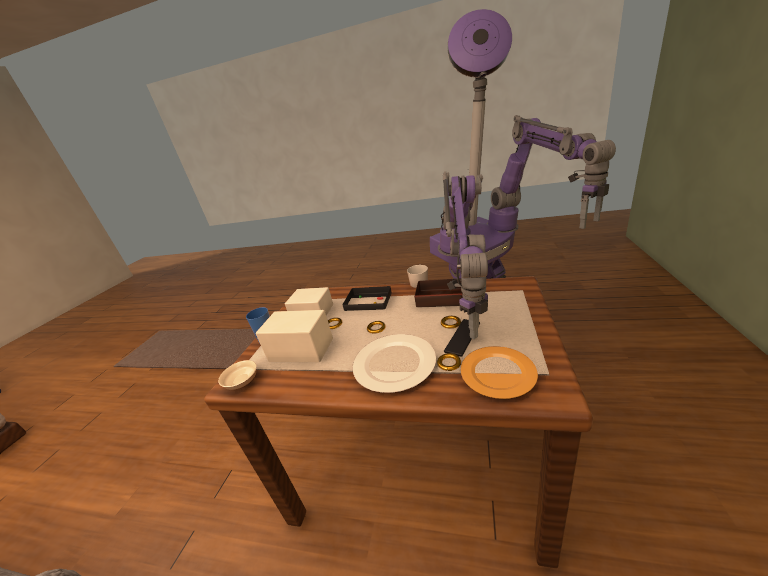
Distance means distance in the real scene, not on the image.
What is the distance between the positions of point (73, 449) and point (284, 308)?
1.844 metres

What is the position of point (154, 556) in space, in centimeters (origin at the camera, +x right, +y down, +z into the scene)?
(-98.9, 115.7, 138.6)

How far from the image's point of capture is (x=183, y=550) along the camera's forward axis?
4.549 feet

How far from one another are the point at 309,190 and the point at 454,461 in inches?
225.86

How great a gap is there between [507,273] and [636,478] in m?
1.895

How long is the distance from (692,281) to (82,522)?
3919 millimetres

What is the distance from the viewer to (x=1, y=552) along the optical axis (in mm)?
1520

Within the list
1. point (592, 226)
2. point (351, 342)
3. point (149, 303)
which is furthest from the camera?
point (149, 303)

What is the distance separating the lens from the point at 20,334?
3673 millimetres

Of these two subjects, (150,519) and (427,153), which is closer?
(150,519)

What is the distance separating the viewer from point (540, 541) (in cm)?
105.7

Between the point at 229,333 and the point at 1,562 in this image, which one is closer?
the point at 1,562

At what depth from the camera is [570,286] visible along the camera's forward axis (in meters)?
2.613

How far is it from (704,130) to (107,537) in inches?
159.59

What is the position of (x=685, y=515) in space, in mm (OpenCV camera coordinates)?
(1114, 840, 1188)

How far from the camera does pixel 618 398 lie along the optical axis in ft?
5.430

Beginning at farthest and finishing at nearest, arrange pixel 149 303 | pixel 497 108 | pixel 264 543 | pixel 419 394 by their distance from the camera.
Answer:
pixel 497 108 > pixel 149 303 > pixel 264 543 > pixel 419 394

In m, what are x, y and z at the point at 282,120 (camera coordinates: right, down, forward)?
(-1.799, -2.968, 5.700)

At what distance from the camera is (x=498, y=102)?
4917 mm

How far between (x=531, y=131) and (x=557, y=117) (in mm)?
4499

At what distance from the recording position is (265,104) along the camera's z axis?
18.454 feet

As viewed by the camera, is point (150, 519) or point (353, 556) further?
point (150, 519)

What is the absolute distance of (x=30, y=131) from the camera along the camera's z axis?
3.849 m
